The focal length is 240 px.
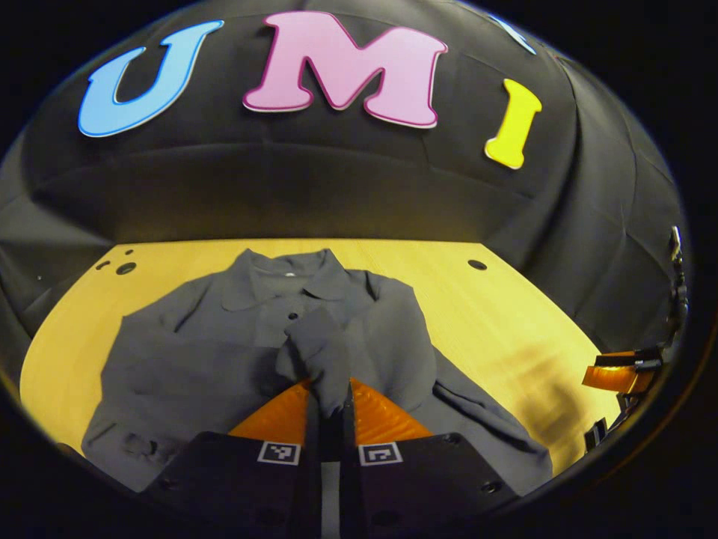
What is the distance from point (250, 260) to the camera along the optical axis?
0.39m

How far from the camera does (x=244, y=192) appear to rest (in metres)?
0.42

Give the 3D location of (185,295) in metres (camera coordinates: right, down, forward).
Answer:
(-0.261, 0.044, 0.290)

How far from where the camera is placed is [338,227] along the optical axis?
548 mm

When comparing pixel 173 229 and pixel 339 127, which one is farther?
pixel 173 229

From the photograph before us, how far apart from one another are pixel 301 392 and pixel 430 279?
399mm

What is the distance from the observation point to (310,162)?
403 millimetres

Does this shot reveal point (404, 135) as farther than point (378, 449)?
Yes

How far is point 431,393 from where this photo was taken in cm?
23.3

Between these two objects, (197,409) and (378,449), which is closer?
(378,449)

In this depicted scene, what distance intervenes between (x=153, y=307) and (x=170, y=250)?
0.868ft

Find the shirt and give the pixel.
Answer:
[273, 337]

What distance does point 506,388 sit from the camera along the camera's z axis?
241 millimetres

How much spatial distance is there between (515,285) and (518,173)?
33.1 cm

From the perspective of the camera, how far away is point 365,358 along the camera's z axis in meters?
0.25

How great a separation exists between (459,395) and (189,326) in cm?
35.3

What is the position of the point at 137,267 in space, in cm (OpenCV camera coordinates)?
(-47.5, -0.8, 35.4)

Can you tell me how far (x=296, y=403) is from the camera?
10.0 centimetres
